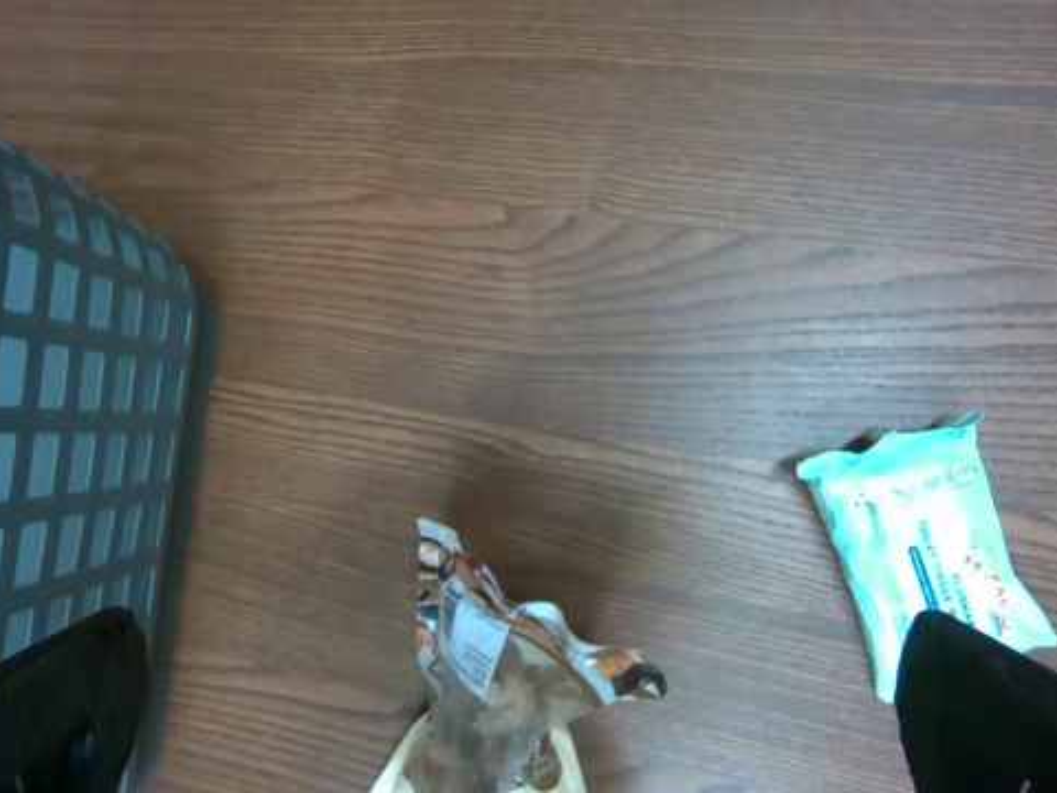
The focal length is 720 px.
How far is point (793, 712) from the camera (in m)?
0.36
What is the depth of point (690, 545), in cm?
37.5
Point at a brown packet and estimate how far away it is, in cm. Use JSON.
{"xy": [500, 745], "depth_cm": 31.3}
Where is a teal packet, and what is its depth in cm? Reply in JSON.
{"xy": [901, 494], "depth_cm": 32.5}
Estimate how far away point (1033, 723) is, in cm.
6.6
